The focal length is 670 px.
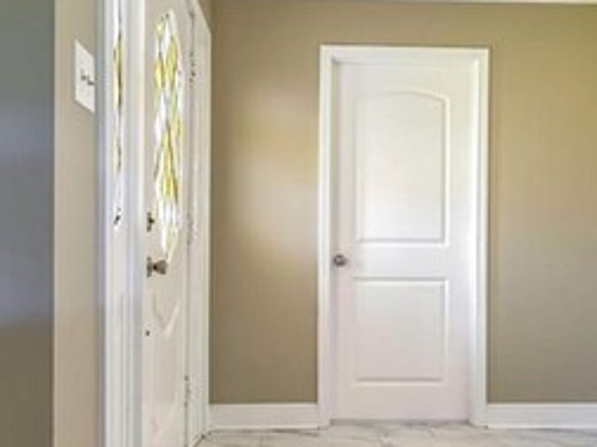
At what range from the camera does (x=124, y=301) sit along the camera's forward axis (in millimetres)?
1929

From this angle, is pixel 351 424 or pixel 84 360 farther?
pixel 351 424

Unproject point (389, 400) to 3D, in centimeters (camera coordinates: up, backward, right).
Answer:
(-97, -359, 50)

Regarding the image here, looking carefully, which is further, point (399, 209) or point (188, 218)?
point (399, 209)

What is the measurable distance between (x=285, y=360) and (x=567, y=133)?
1.94 metres

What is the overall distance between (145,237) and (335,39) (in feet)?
6.33

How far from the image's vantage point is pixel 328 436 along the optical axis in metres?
3.30

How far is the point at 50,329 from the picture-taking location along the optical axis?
1.23m

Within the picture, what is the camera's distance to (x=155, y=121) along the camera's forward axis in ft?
7.85

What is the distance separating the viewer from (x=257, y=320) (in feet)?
11.6

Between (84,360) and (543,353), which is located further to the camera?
(543,353)

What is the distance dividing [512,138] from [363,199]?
86cm

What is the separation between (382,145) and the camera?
3.69m

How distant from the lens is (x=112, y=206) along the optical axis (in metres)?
1.55

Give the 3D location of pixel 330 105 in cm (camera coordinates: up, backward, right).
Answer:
(62, -364, 18)

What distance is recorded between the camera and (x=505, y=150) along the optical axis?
11.9ft

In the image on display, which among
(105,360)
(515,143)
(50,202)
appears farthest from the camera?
(515,143)

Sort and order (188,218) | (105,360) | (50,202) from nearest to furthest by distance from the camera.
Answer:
1. (50,202)
2. (105,360)
3. (188,218)

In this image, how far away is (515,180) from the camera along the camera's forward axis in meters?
3.62

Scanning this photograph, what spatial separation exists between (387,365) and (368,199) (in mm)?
910

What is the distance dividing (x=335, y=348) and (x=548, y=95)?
1.78 metres

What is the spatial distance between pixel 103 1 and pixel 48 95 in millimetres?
386

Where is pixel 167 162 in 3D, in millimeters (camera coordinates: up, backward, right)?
(226, -2614, -497)
